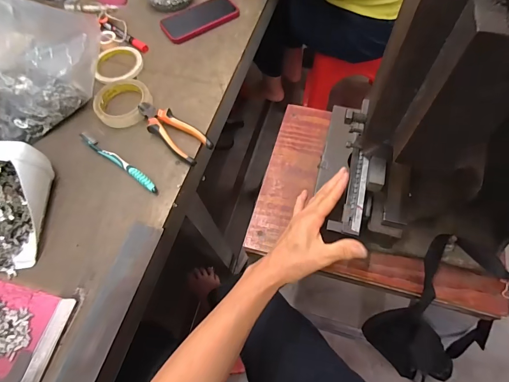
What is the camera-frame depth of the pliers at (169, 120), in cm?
54.3
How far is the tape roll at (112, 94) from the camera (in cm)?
57.6
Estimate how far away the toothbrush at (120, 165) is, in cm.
52.2
